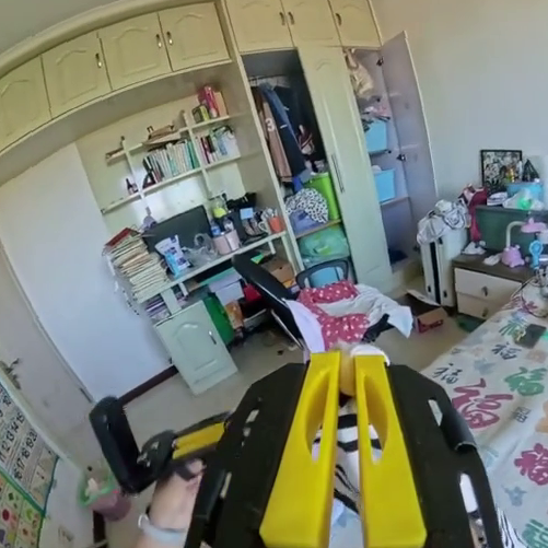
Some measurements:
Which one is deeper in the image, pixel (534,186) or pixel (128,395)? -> pixel (128,395)
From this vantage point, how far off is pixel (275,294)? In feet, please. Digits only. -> 4.5
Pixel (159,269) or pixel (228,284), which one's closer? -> pixel (159,269)
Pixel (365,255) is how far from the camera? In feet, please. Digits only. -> 8.6
